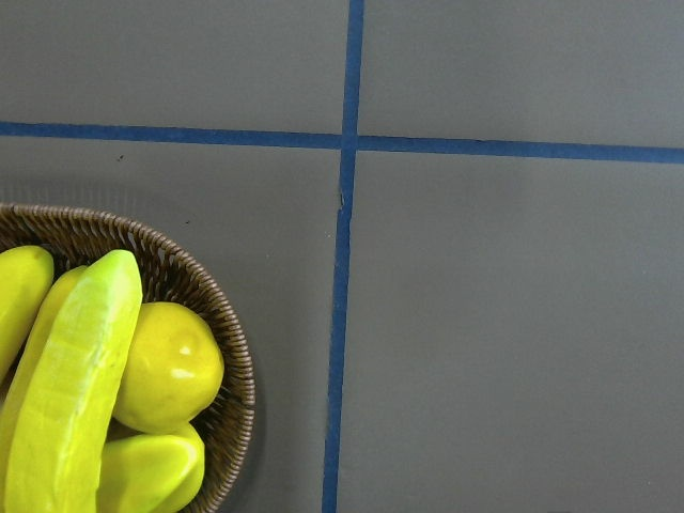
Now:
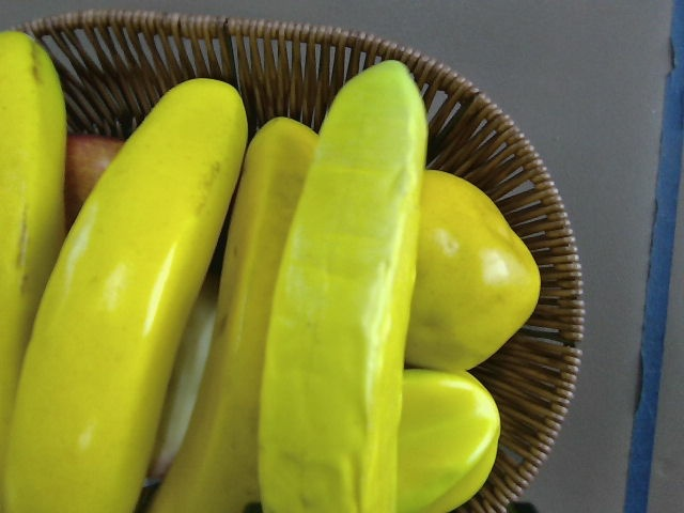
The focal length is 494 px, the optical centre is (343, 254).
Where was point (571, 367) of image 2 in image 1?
[246, 421]
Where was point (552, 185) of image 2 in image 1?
[228, 308]
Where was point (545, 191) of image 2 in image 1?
[225, 312]
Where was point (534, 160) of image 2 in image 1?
[217, 293]
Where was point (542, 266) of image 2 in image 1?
[228, 358]
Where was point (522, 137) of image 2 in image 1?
[208, 278]
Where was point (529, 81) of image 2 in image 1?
[247, 218]
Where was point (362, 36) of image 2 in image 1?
[102, 215]
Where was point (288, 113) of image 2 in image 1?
[77, 253]
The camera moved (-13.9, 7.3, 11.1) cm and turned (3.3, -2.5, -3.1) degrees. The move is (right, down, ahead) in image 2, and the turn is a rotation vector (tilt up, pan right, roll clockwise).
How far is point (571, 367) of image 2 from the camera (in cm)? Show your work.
In image 1: (246, 421)
Lens distortion: small
Corrected for the turn = (246, 421) rotated by (-3.3, 2.5, 3.1) degrees = (257, 447)
Shift in x = 257 - 571 = -314 px
Pixels from centre = 257 - 343 = -86 px
Depth = (focal length * move right - pixels from centre * move ahead) / shift = (494 * (-13.9) - (-86) * 11.1) / (-314) = (-6866.6 - (-954.6)) / (-314) = -5912 / (-314) = 18.8 cm
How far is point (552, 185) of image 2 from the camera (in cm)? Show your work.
In image 1: (228, 308)
Lens distortion: small
Corrected for the turn = (228, 308) rotated by (-3.3, 2.5, 3.1) degrees = (246, 331)
Shift in x = 246 - 552 = -306 px
Pixels from centre = 246 - 343 = -97 px
Depth = (focal length * move right - pixels from centre * move ahead) / shift = (494 * (-13.9) - (-97) * 11.1) / (-306) = (-6866.6 - (-1076.7)) / (-306) = -5789.9 / (-306) = 18.9 cm
